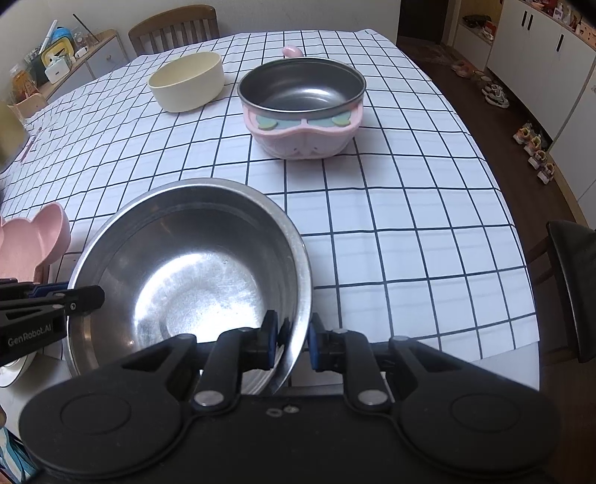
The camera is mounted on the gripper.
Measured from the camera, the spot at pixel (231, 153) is 28.8 centimetres away.
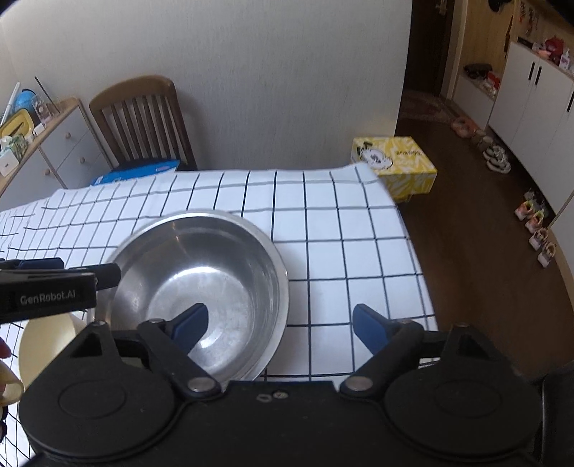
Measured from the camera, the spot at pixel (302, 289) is 26.0 centimetres away.
